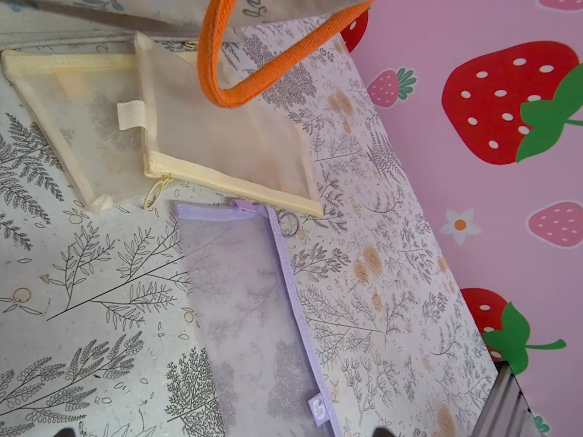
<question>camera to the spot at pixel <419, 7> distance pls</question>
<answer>69.0 centimetres.</answer>
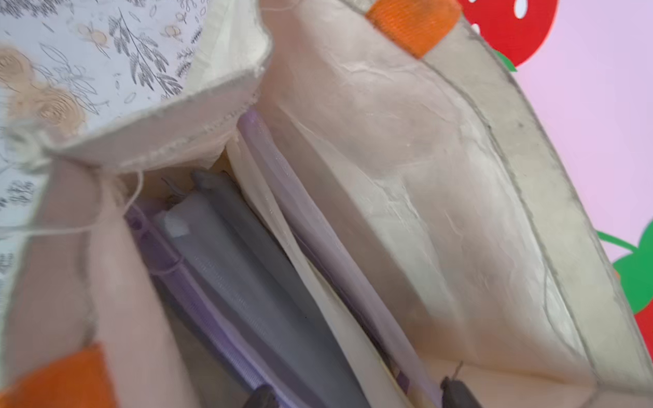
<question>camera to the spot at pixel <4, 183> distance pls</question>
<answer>26.9 centimetres.</answer>
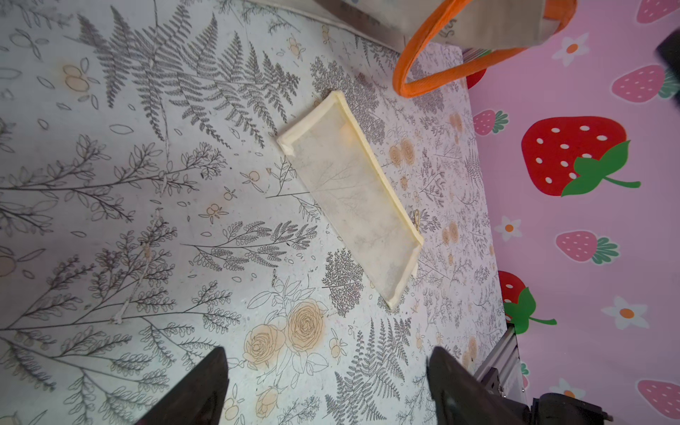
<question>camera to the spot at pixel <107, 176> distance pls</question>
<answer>13.7 centimetres.</answer>
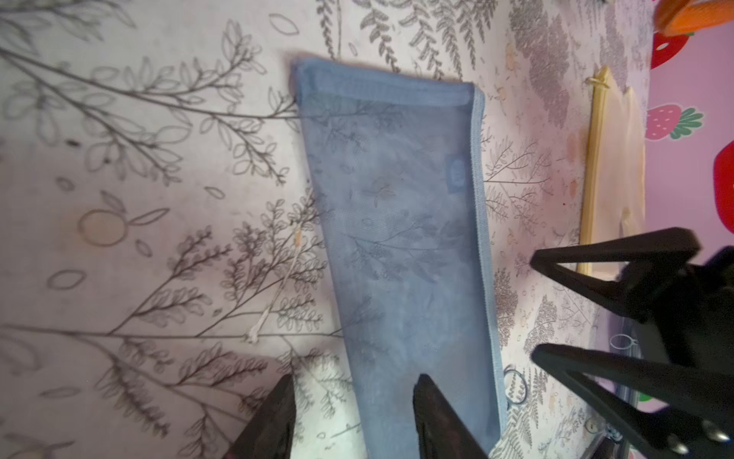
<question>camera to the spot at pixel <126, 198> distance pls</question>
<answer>7.0 centimetres.</answer>
